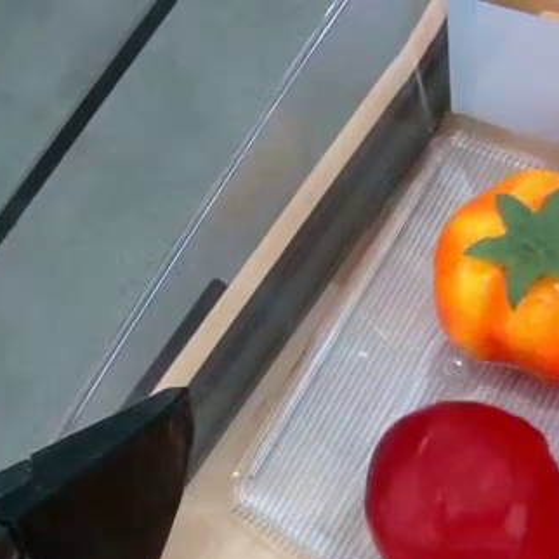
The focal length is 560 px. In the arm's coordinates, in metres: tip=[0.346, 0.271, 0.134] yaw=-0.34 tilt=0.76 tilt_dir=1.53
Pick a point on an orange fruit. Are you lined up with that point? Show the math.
Orange fruit: at (545, 276)
Spot straight below the gripper: (441, 462)
Offset right in the picture ≈ 0.039 m
Offset up in the picture ≈ 0.056 m
Picture right, in the arm's axes = (cos(yaw), sin(yaw)) = (cos(-0.34), sin(-0.34)) = (0.943, -0.333)
Picture up, in the arm's axes = (-sin(yaw), cos(yaw)) = (0.333, 0.943)
Move = offset right × picture right + offset up × picture up = 0.039 × (0.943, -0.333) + 0.056 × (0.333, 0.943) = (0.055, 0.040) m
Target = tip + move = (0.346, 0.271) + (0.055, 0.040) = (0.401, 0.311) m
Length of the move = √(0.055² + 0.040²) = 0.068 m
Lined up (within 0.02 m)? 0.068 ≥ 0.02, so no
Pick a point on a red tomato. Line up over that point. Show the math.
Red tomato: at (466, 497)
Spot straight below the gripper: (441, 462)
Offset right in the picture ≈ 0.007 m
Offset up in the picture ≈ -0.010 m
Picture right, in the arm's axes = (cos(yaw), sin(yaw)) = (cos(-0.34), sin(-0.34)) = (0.943, -0.333)
Picture up, in the arm's axes = (-sin(yaw), cos(yaw)) = (0.333, 0.943)
Move = offset right × picture right + offset up × picture up = 0.007 × (0.943, -0.333) + (-0.010) × (0.333, 0.943) = (0.003, -0.012) m
Target = tip + move = (0.346, 0.271) + (0.003, -0.012) = (0.349, 0.259) m
Length of the move = √(0.003² + (-0.012)²) = 0.012 m
Lined up before the move (within 0.02 m)? 0.012 < 0.02, so yes
